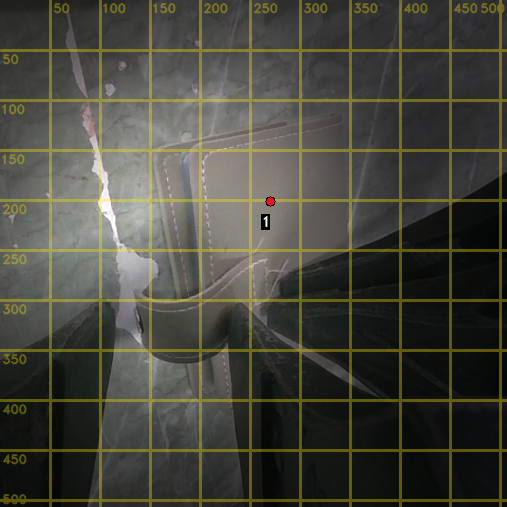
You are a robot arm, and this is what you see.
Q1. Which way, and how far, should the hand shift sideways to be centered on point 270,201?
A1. 3.5 centimetres right

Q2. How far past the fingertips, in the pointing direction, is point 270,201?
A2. approx. 3.7 centimetres

